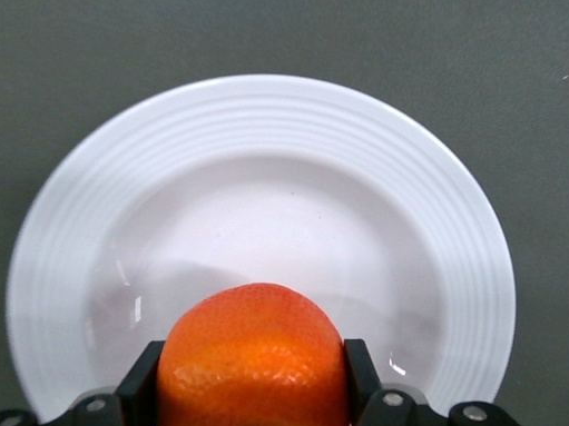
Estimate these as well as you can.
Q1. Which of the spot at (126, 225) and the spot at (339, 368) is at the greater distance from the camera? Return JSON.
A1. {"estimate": "spot at (126, 225)"}

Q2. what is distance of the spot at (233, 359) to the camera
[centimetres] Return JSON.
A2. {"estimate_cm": 12}

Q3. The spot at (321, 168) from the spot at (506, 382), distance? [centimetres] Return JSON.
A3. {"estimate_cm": 16}

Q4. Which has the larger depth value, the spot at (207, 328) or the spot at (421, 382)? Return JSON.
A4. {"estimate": "spot at (421, 382)"}

